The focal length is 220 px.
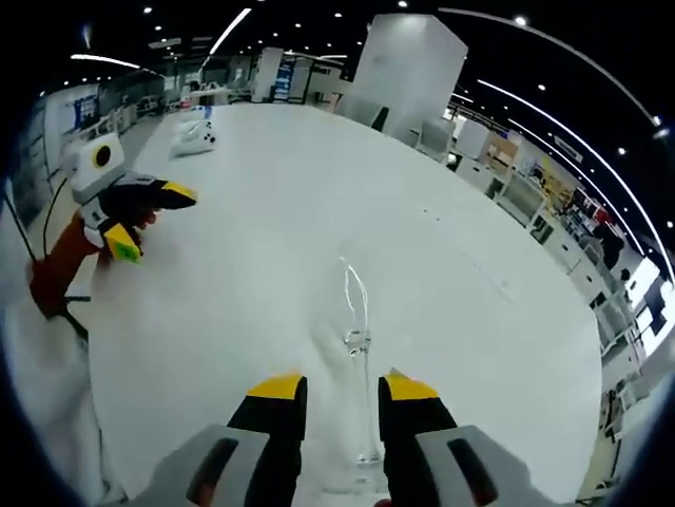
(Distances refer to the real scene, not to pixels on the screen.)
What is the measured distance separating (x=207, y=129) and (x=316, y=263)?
1.746 ft

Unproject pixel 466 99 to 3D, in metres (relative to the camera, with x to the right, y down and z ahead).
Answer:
(2.745, -3.683, 3.211)

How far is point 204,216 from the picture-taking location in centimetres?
26.3

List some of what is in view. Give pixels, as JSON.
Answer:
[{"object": "stemmed glass", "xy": [357, 349]}]

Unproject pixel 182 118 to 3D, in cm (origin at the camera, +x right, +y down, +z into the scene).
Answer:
(-68.0, -65.1, 61.7)

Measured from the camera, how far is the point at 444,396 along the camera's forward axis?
17.1 centimetres

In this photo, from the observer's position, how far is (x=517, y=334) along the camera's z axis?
248 mm

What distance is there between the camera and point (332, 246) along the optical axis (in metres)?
0.278

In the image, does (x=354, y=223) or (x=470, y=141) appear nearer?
(x=354, y=223)

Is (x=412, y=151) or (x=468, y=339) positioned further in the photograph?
(x=412, y=151)

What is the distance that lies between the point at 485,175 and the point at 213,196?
2.168 metres

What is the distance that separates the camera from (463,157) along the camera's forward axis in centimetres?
172.2

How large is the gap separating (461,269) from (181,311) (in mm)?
371

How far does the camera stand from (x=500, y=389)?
0.597ft

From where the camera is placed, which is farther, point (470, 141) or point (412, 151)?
point (470, 141)

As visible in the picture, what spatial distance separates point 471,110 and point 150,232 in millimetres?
5502

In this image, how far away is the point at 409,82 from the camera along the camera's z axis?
5.356ft

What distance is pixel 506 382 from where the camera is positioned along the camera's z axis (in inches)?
7.42
